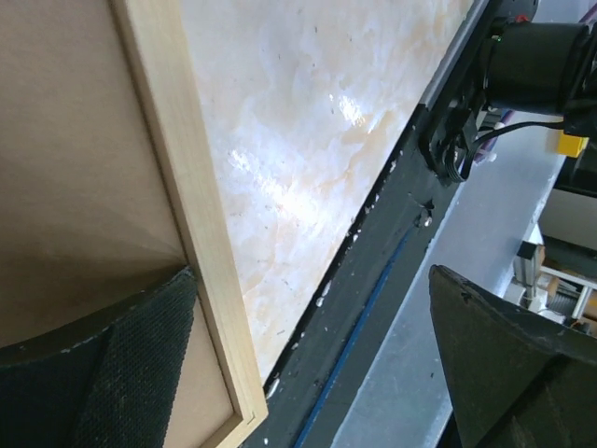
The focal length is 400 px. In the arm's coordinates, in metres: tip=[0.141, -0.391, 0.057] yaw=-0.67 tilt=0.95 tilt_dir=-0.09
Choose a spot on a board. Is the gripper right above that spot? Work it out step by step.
Board: at (65, 201)
Spot straight below the gripper: (233, 241)
Offset right in the picture ≈ -0.063 m
Offset up in the picture ≈ 0.037 m
Picture right, in the arm's axes = (cos(yaw), sin(yaw)) = (cos(-0.67), sin(-0.67)) = (0.784, -0.621)
Picture up, in the arm's axes = (-sin(yaw), cos(yaw)) = (0.621, 0.784)
Move = offset right × picture right + offset up × picture up = -0.063 × (0.784, -0.621) + 0.037 × (0.621, 0.784) = (-0.026, 0.068) m
Goal = tip + move = (0.141, -0.391) + (-0.026, 0.068) = (0.115, -0.323) m
Distance to move = √((-0.026)² + 0.068²) = 0.073 m
Lined up (within 0.02 m)? 0.073 ≥ 0.02, so no
